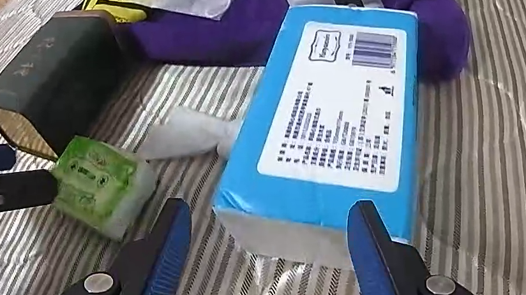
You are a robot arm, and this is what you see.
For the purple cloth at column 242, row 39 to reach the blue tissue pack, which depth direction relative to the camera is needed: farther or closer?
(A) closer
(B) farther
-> (A) closer
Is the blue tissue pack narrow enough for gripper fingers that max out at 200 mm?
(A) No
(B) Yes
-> (B) Yes
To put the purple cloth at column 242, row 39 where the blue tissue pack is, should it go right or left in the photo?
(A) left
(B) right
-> (B) right
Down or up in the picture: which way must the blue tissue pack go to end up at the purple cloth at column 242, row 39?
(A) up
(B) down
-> (A) up
